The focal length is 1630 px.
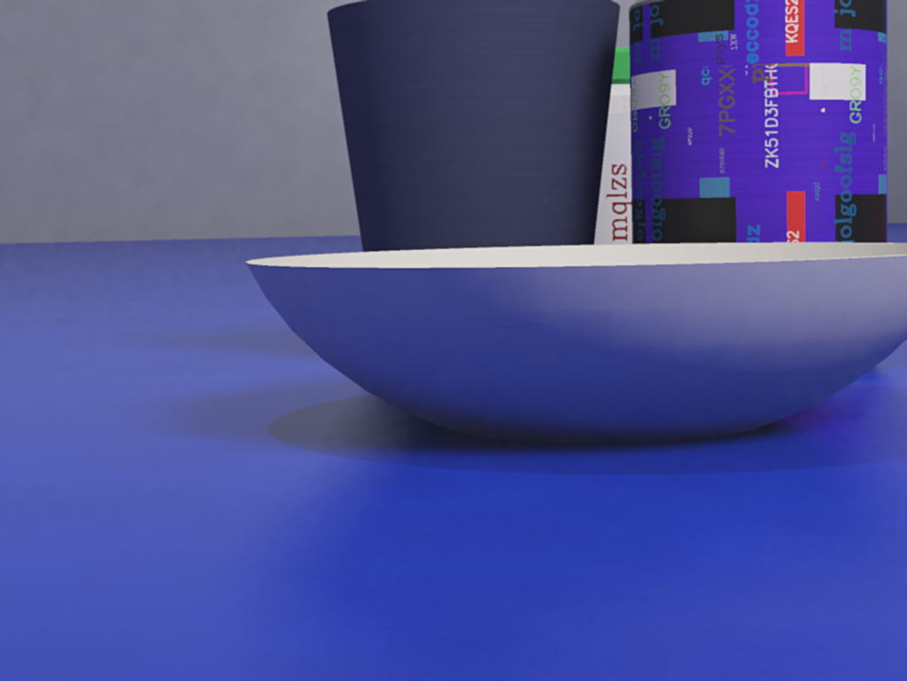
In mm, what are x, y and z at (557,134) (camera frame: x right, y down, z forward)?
(31, -61, 482)

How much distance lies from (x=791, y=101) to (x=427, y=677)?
12.06 inches

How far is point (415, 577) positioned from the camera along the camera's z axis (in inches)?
8.44

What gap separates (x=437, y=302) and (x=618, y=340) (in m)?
0.034

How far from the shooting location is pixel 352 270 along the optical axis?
0.307 m

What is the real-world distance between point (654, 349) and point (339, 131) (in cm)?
318.7

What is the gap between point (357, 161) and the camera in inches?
19.67

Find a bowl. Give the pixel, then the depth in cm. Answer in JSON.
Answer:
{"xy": [599, 332], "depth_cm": 29.5}

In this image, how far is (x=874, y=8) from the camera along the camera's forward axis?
0.454m

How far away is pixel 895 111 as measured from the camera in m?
3.513

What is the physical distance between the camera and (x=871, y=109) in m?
0.454

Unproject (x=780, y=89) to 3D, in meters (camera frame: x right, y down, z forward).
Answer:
(0.089, -0.068, 0.442)

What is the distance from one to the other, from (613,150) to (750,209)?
23.6 centimetres

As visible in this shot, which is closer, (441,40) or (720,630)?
(720,630)

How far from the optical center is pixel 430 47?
0.471 metres

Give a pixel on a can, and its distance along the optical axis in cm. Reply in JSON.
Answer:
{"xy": [758, 121], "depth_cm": 44.3}

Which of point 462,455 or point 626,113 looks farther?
point 626,113

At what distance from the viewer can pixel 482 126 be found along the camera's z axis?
18.65 inches

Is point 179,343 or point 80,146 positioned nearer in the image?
point 179,343
